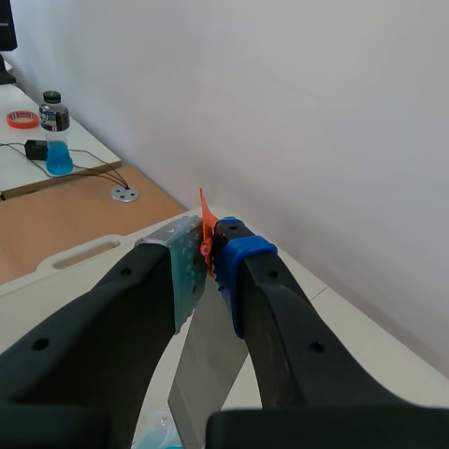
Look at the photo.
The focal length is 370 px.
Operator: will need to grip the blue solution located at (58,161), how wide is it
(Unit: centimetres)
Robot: 5.9
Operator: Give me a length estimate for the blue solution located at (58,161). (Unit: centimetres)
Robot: 9.4
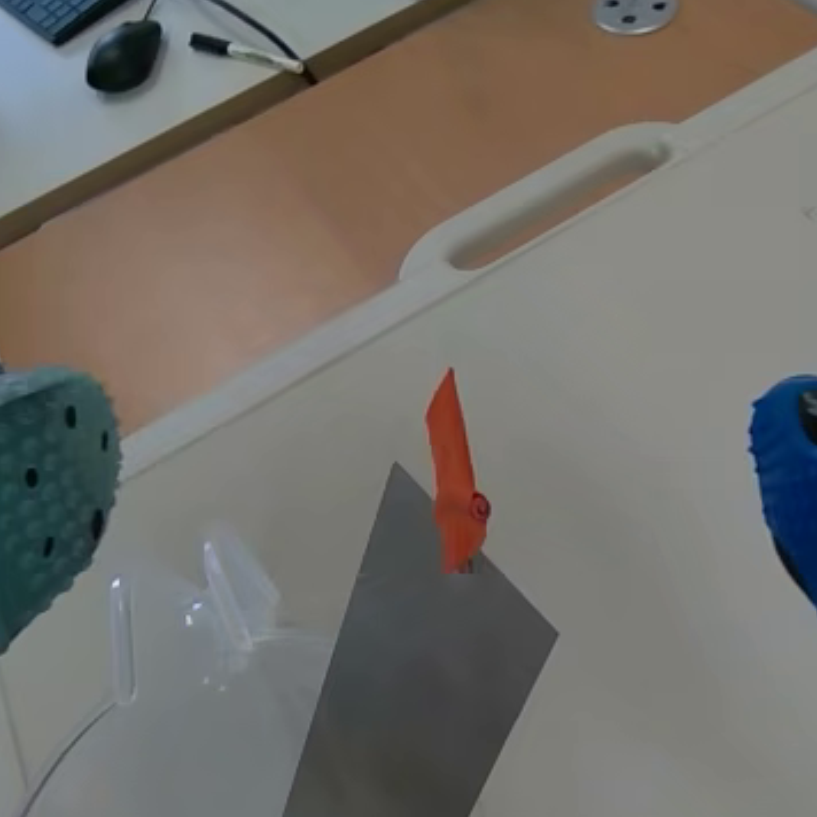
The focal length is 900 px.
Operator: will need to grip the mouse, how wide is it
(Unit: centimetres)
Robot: 5.9
